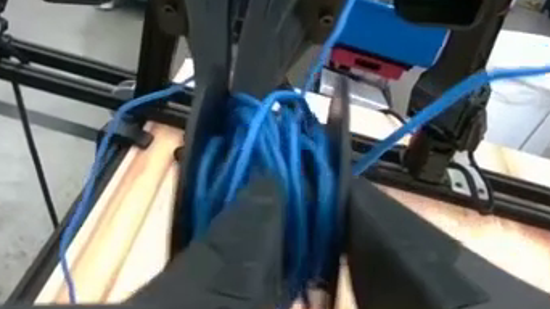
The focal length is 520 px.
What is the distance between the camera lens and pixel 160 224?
0.53 m

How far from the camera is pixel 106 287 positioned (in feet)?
1.49

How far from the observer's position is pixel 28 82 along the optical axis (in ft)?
2.13

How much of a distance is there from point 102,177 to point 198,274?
0.52 m

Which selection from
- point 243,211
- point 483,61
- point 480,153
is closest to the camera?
point 243,211

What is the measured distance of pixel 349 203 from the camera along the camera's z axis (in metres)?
0.10

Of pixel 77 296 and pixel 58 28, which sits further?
pixel 58 28

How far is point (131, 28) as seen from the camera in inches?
94.42

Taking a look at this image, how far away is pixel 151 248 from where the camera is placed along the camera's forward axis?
0.50 m

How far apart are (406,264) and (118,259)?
0.45m

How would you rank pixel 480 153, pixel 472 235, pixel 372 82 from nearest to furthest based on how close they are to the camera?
pixel 472 235 → pixel 480 153 → pixel 372 82

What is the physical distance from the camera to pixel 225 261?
0.225ft

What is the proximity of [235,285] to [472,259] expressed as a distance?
0.03 meters

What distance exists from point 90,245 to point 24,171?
48.55 inches

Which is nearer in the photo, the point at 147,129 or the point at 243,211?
the point at 243,211

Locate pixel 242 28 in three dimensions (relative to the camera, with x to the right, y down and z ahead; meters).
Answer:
(-0.010, -0.039, 0.159)

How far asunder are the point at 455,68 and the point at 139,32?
2.06m

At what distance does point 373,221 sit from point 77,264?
433 mm

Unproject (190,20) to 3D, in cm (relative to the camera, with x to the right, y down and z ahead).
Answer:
(-2.6, -4.2, 15.9)

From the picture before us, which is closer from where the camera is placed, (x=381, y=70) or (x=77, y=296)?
(x=77, y=296)

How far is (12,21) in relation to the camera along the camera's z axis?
2184mm

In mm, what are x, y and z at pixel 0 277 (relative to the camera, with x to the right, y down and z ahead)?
(-670, 298, 1280)

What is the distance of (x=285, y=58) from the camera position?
0.15 metres
